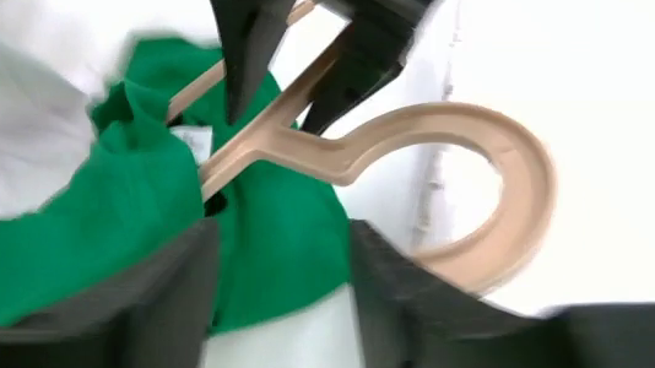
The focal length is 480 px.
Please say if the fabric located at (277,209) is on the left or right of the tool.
Left.

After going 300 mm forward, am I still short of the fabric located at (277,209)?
No.

